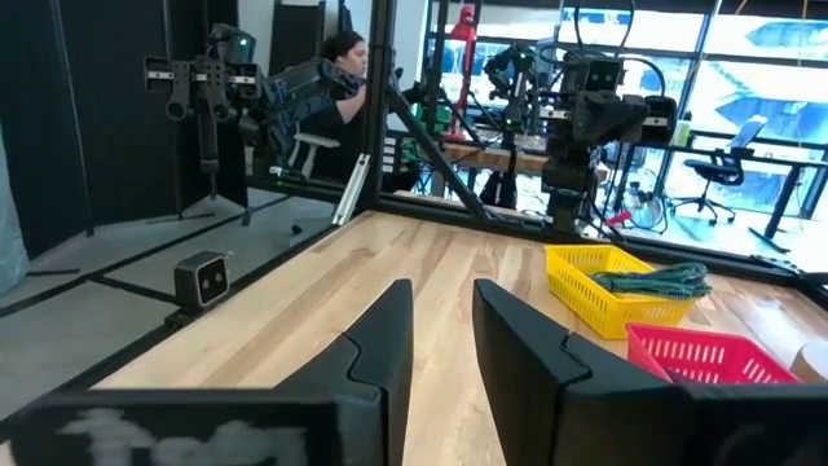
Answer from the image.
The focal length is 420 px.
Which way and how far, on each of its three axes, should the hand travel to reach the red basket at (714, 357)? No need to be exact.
263 millimeters to the right, then 184 millimeters down, then 217 millimeters forward
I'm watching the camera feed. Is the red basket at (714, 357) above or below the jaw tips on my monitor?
below
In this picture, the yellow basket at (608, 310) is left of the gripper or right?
right
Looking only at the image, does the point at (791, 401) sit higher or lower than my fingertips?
lower
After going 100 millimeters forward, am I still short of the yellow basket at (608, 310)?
yes
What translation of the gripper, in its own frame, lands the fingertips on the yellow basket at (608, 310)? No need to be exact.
195 millimeters to the right, then 176 millimeters down, then 286 millimeters forward
